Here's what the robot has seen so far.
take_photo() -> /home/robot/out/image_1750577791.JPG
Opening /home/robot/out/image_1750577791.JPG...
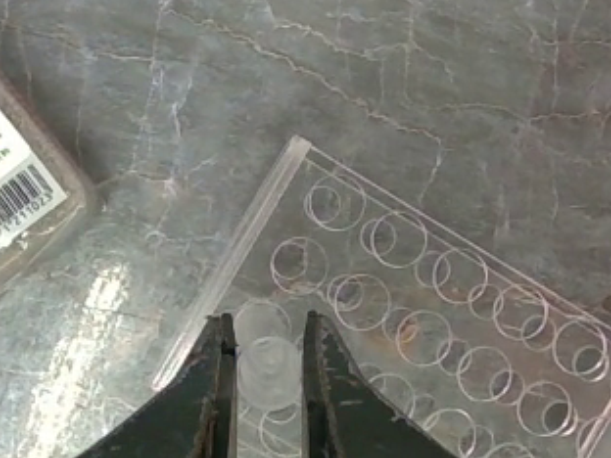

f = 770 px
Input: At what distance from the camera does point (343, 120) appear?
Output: ~23.0 cm
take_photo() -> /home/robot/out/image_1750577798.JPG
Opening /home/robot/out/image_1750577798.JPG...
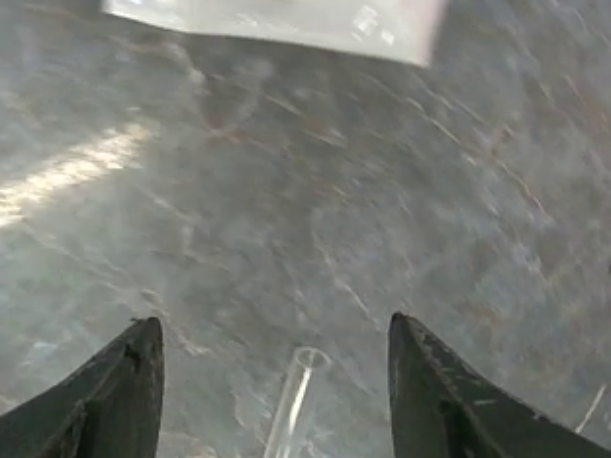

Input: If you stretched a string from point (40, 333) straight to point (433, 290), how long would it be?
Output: ~13.8 cm
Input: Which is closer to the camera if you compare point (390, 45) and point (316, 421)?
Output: point (390, 45)
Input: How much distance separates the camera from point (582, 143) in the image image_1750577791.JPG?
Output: ~23.9 cm
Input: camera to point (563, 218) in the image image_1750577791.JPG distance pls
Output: ~23.8 cm
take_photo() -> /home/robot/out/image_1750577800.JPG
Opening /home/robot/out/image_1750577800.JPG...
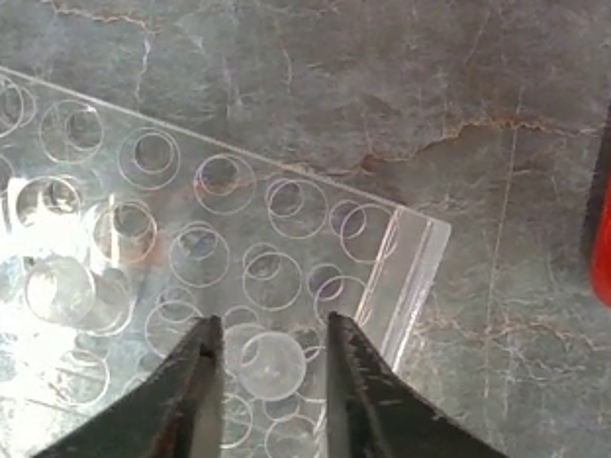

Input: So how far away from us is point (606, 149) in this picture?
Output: ~23.2 cm
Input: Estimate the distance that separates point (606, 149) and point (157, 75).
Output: ~13.4 cm
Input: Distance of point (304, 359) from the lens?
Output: ~22.4 cm
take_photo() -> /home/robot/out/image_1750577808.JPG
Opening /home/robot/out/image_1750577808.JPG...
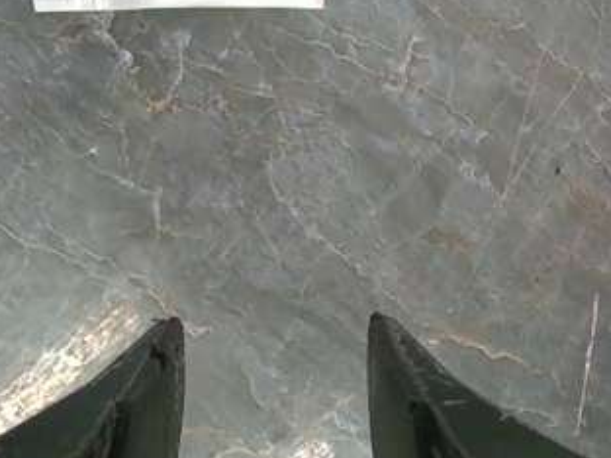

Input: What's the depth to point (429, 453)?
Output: ~8.8 cm
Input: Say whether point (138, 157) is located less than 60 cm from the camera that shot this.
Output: yep
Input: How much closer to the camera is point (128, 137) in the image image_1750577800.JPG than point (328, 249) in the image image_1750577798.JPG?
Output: 5.0 cm
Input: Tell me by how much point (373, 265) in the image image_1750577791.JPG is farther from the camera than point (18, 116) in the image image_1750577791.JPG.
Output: ~3.7 cm
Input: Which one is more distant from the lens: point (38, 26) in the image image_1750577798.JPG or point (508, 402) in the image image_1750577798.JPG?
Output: point (38, 26) in the image image_1750577798.JPG
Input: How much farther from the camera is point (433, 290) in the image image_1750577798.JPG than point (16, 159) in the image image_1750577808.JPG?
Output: 4.6 cm
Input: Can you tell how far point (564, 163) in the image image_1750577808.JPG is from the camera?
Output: ~32.5 cm
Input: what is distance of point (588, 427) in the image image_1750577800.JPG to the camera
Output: ~24.4 cm
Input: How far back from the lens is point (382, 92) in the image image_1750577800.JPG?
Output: ~22.0 cm
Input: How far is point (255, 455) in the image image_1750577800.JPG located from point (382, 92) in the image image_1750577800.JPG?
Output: ~11.3 cm
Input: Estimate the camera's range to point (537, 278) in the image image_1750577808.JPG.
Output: ~33.3 cm
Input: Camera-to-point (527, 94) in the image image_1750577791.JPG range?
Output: ~23.7 cm
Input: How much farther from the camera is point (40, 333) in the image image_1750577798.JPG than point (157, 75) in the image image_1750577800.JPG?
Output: 3.3 cm
